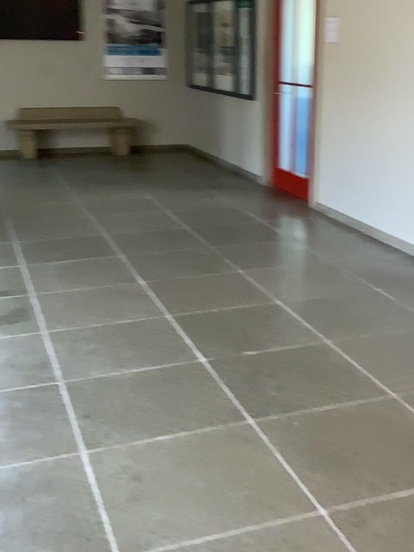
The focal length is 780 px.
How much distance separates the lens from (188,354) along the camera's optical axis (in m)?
3.93

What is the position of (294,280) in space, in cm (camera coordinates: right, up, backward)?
(56, -3, -497)

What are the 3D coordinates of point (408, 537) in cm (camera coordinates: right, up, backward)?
(64, -83, -248)

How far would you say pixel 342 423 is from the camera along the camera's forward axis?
3214mm

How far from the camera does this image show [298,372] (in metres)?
3.70

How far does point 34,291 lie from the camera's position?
15.8 feet

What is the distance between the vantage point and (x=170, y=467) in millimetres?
2904

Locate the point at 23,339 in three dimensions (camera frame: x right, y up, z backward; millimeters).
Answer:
(-946, -326, -4116)

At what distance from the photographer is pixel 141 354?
3932mm

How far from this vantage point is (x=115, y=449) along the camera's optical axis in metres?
3.04

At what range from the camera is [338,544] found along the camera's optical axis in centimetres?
245

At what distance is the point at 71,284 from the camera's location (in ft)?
16.2
